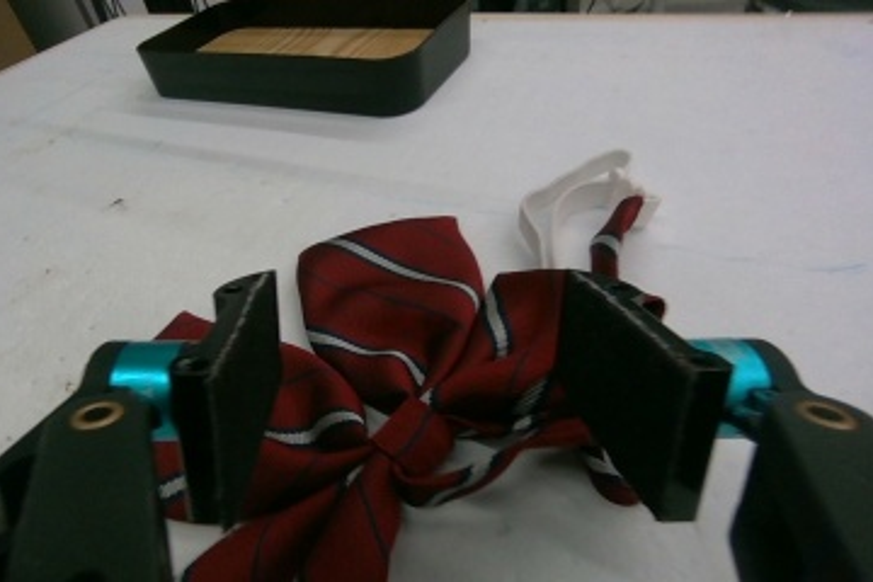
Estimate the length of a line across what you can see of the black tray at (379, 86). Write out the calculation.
Physical size ≈ 20.1 cm
Edge pixels: (141, 58), (464, 58)
Size in the image = 464 - 141 = 323 px
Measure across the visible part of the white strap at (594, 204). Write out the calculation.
Physical size ≈ 4.4 cm
Edge pixels: (525, 239), (633, 185)
Size in the image = sqrt((633 - 525)^2 + (239 - 185)^2) = 121 px
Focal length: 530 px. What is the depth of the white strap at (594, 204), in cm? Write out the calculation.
Distance = focal length * physical size / size in the image = 530 * 4.4 / 121 = 19.3 cm
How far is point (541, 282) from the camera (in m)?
0.146
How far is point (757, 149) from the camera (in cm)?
20.4
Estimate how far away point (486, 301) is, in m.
0.155
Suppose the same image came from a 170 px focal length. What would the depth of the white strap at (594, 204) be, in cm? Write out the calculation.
Distance = focal length * physical size / size in the image = 170 * 4.4 / 121 = 6.2 cm
